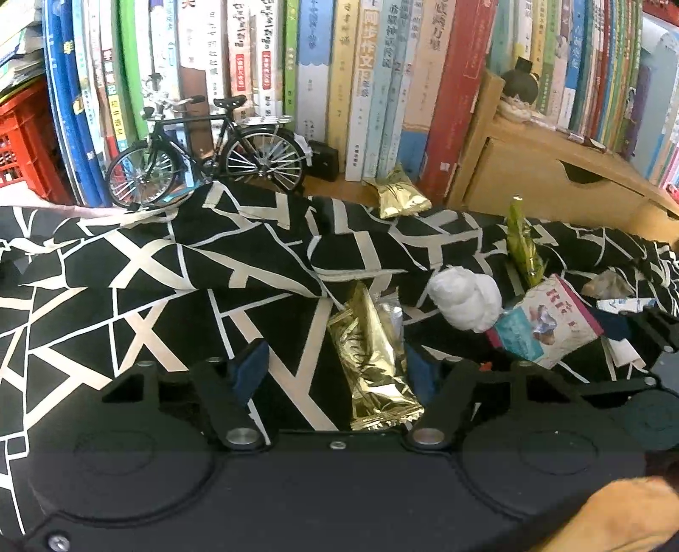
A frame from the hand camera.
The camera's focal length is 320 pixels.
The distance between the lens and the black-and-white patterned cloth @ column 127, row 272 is 17.8 centimeters.
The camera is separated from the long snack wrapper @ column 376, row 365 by 13.7 centimeters.
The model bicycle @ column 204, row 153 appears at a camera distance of 23.7 centimeters.
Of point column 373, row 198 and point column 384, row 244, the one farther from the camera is point column 373, row 198.
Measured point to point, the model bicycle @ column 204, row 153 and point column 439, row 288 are 20.9 centimeters apart.
